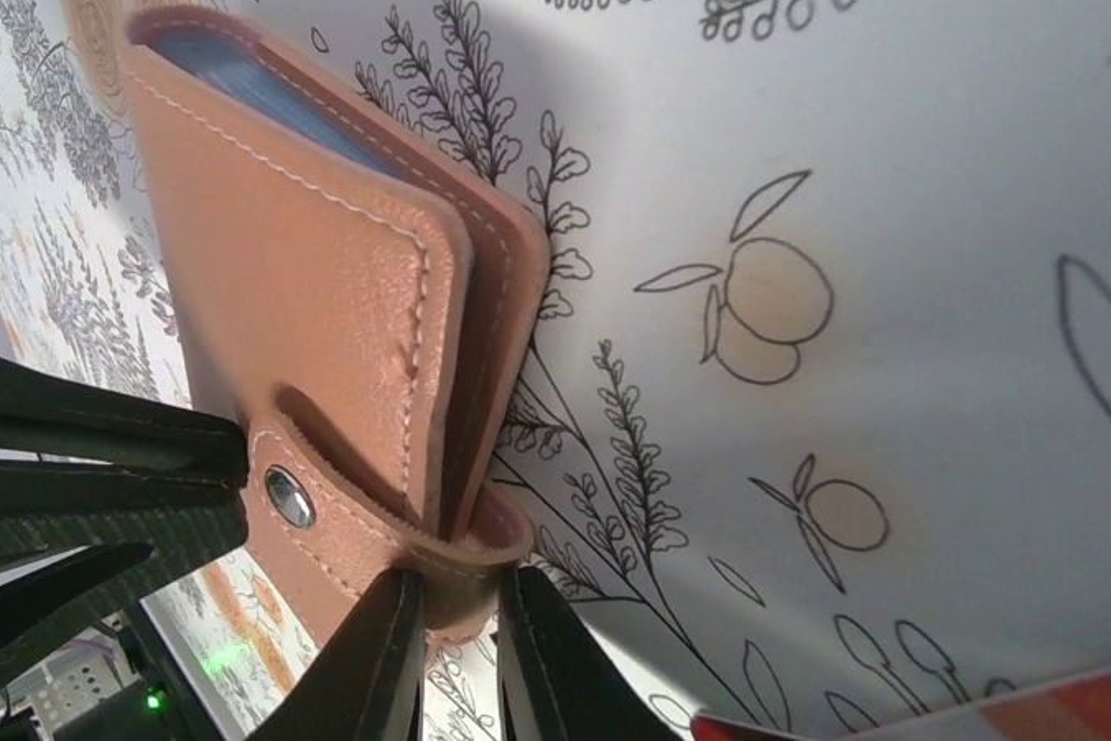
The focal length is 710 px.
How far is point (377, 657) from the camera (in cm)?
6.7
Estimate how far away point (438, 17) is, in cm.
7.6
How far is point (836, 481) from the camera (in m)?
0.060
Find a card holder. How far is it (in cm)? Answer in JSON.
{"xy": [357, 262], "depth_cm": 7.4}
